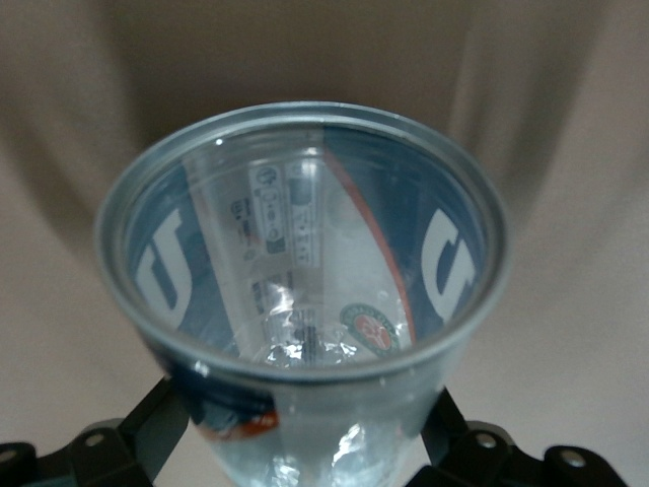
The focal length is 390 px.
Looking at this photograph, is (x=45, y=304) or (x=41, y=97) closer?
(x=41, y=97)

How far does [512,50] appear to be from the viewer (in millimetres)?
94

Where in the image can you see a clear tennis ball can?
[304,254]

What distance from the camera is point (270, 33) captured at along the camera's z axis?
9.0 centimetres

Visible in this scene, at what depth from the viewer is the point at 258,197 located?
0.124 m

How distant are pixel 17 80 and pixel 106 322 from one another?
0.099 m

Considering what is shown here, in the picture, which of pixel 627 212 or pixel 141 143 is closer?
pixel 141 143

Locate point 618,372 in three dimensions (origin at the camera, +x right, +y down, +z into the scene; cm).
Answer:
(17.6, 7.6, 23.6)

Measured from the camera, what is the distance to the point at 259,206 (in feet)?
0.413

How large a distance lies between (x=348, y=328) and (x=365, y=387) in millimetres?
57

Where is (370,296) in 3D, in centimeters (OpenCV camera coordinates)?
(1.7, 1.9, 15.5)

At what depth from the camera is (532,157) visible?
118mm

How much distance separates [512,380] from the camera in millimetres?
231

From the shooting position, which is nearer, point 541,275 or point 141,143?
point 141,143

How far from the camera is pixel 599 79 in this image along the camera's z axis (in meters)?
0.101

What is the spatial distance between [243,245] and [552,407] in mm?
253

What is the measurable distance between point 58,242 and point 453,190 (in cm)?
12.9

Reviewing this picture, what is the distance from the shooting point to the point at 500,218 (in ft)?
0.441
